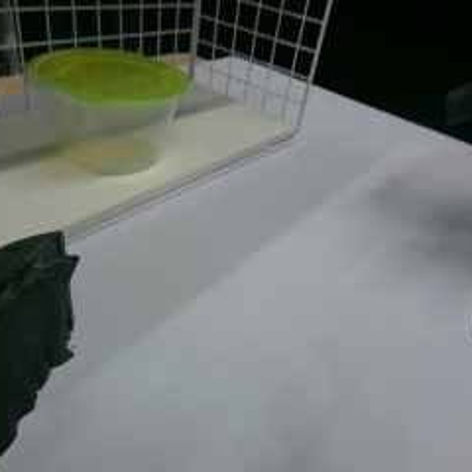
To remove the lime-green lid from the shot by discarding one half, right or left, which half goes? left
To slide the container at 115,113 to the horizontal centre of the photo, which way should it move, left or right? right
